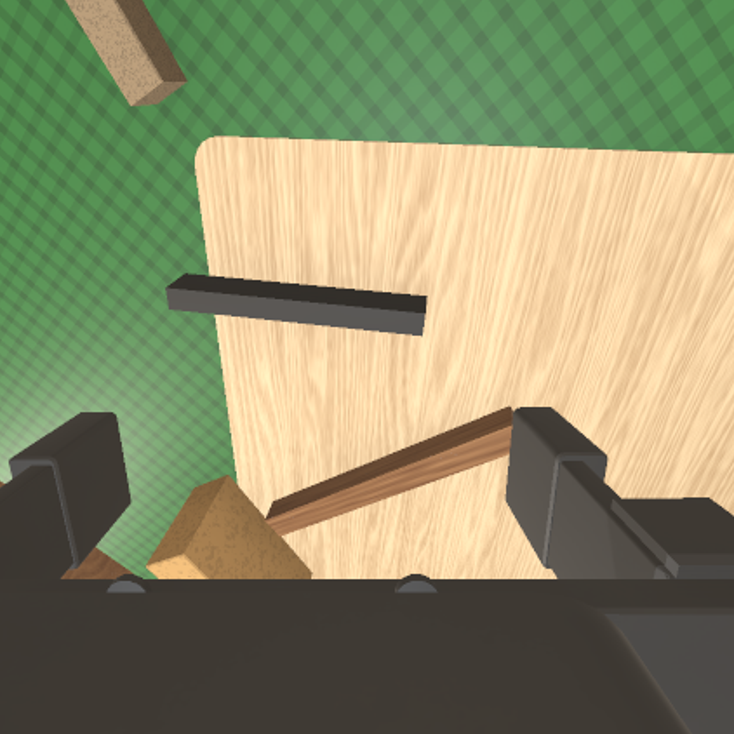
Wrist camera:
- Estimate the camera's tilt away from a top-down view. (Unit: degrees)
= 30
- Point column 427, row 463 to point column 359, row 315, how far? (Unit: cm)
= 9.8
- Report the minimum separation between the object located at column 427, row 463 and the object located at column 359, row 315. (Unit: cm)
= 6.9
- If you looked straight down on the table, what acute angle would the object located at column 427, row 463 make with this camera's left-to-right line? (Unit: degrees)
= 33
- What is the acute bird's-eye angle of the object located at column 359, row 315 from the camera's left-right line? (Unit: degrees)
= 3
